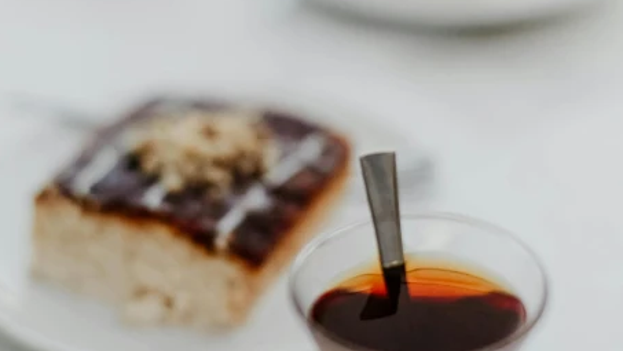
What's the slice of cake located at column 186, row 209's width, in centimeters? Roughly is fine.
I'd say 8 centimeters.

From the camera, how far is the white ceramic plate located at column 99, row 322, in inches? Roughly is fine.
Around 25 inches.

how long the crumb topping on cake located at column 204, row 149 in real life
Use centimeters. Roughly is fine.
5 centimeters or so.

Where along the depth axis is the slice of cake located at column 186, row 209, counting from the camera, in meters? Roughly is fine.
Its depth is about 0.65 meters.

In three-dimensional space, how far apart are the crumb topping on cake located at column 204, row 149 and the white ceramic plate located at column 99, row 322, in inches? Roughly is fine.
~3 inches

